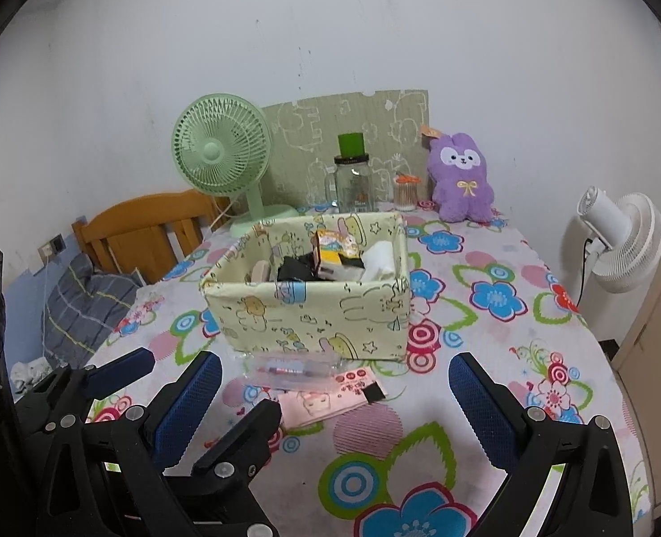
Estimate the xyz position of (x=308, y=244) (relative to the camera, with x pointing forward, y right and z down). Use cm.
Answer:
(36.6, -2.9, -3.1)

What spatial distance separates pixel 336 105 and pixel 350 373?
58.8cm

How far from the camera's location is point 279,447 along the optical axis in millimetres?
193

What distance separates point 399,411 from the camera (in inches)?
8.20

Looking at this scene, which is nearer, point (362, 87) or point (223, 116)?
point (223, 116)

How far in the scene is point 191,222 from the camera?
77.5cm

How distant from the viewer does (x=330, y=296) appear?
0.219 metres

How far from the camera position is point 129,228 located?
0.831 meters

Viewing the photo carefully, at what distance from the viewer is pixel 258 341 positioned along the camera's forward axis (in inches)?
10.57

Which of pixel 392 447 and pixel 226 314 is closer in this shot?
pixel 392 447

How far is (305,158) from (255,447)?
669 millimetres

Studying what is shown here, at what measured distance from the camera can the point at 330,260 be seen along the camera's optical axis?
280 millimetres

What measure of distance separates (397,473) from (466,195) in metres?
0.498

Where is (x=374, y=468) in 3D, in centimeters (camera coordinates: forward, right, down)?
(16.8, 3.3, 15.2)

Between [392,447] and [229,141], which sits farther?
[229,141]

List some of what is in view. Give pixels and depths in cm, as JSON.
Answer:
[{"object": "floral tablecloth", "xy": [426, 461], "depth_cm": 16.3}, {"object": "fabric box", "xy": [310, 314], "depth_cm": 23.6}]

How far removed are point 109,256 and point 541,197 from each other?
64.25 inches

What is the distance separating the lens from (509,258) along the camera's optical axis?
38.0cm
